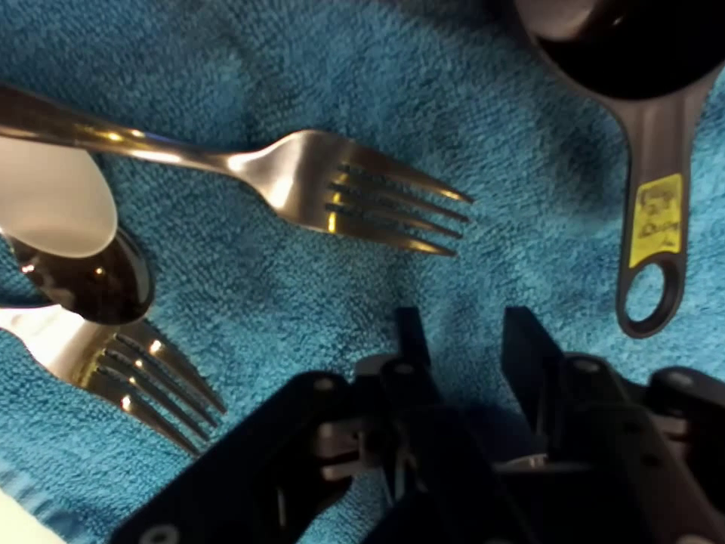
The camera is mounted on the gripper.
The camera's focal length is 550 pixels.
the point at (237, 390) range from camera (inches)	7.2
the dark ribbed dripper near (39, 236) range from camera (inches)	No dark ribbed dripper in view.
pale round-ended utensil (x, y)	(40, 193)
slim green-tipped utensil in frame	No.
